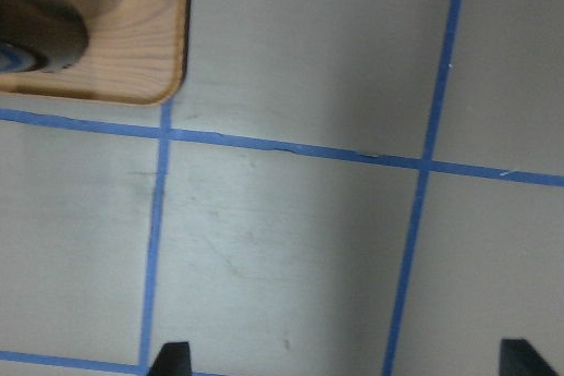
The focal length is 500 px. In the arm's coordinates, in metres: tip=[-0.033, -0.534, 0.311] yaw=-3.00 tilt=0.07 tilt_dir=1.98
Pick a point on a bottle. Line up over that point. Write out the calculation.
Bottle: at (10, 27)
Spot straight below the gripper: (310, 176)
Error right in the image ≈ -0.192 m
Error up in the image ≈ 0.121 m
Image right, in the arm's axes = (cos(yaw), sin(yaw)) = (cos(-3.00), sin(-3.00)) = (-0.990, -0.141)
Image up, in the arm's axes = (-sin(yaw), cos(yaw)) = (0.141, -0.990)
Move = error right × image right + error up × image up = -0.192 × (-0.990, -0.141) + 0.121 × (0.141, -0.990) = (0.207, -0.093) m
Target = tip + move = (-0.033, -0.534) + (0.207, -0.093) = (0.174, -0.627) m
Distance to move = √(0.207² + (-0.093)²) = 0.227 m
Lined up to begin with (within 0.02 m)? 0.227 ≥ 0.02, so no
